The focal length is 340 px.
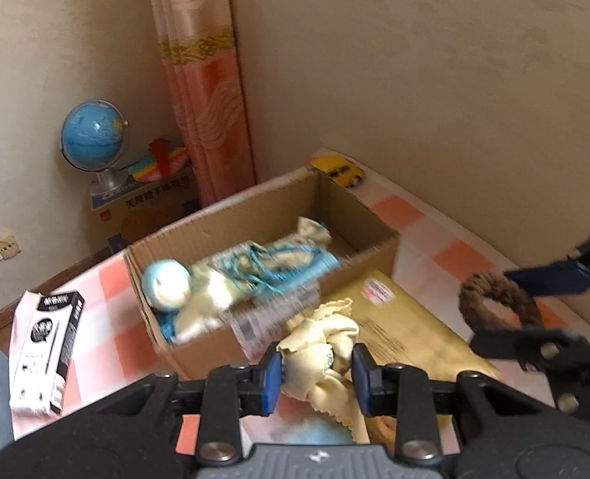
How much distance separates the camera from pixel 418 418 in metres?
0.067

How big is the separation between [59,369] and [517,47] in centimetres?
54.9

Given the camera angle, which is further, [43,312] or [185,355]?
[43,312]

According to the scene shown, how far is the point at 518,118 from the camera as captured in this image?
0.273 metres

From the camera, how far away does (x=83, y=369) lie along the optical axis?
0.287 m

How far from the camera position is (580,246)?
13.1 centimetres

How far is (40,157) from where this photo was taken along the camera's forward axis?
87.5 centimetres

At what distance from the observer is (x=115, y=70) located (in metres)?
0.894

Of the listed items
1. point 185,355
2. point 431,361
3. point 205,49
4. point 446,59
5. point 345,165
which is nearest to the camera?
point 431,361

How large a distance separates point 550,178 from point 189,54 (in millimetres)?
701

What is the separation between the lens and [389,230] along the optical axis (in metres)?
0.304

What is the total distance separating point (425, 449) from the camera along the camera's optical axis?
5.5cm

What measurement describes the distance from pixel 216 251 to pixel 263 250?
76 mm

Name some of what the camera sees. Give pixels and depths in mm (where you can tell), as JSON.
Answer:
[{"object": "cardboard box", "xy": [276, 199], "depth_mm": 366}, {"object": "scrunchie", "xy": [498, 296]}, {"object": "globe", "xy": [92, 137], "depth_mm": 799}, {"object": "black-white carton", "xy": [44, 351], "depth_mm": 280}]

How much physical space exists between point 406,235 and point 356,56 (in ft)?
0.875

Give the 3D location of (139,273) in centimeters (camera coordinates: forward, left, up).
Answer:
(31.2, 15.4, -3.1)

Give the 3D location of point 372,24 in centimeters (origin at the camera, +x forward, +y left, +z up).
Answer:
(38.1, -9.5, 28.7)

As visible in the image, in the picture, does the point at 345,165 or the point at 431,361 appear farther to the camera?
the point at 345,165
